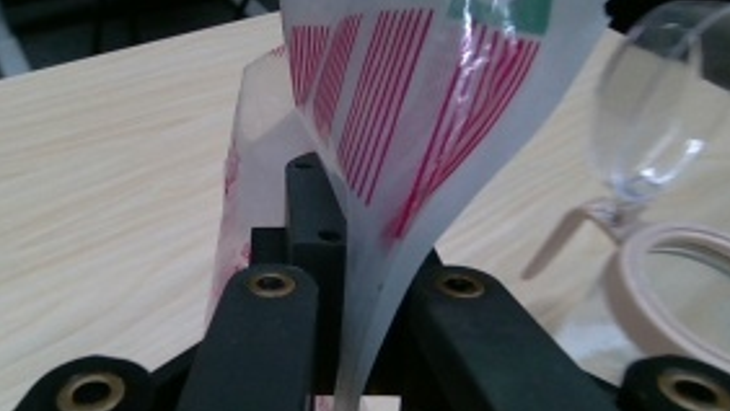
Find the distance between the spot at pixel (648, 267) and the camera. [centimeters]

26.5 centimeters

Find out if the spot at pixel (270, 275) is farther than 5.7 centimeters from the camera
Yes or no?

yes

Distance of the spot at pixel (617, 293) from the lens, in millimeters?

237 millimeters

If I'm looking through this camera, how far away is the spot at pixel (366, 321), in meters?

0.080 meters

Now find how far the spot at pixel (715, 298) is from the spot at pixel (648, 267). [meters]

0.038 meters

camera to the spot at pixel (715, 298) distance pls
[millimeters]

275 millimeters

